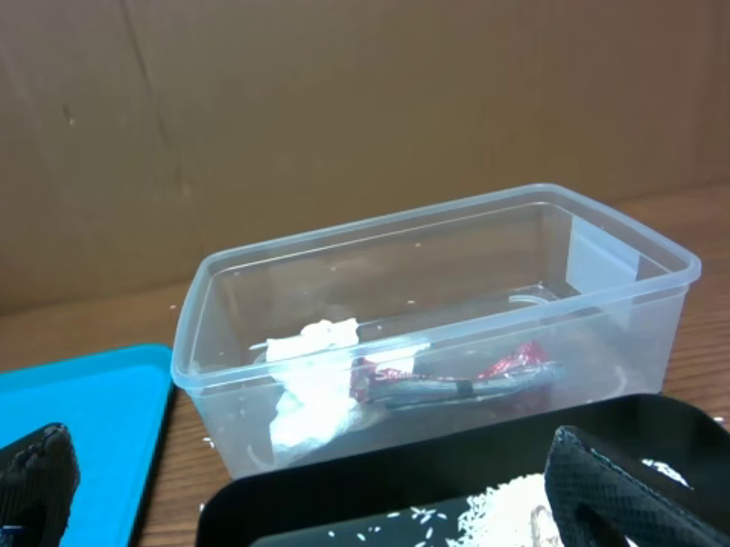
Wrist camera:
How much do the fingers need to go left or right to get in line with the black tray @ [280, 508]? Left by 0.017 m
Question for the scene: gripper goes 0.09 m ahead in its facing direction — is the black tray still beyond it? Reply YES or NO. YES
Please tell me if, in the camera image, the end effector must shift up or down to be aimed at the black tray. Down
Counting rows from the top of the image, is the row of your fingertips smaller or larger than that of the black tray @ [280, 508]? Smaller
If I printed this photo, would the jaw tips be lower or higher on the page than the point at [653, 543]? Higher
